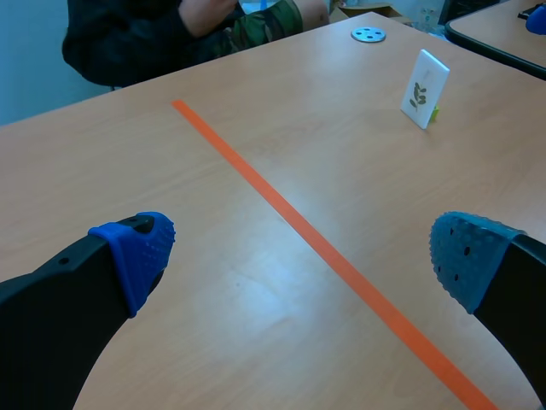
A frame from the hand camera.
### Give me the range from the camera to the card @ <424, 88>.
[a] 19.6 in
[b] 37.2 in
a

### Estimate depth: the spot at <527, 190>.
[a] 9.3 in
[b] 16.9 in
b

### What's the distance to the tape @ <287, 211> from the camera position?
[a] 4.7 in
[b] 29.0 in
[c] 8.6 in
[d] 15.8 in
d

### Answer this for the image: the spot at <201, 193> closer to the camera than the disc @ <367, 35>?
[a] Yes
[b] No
a

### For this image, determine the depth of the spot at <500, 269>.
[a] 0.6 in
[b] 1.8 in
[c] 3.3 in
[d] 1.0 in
c

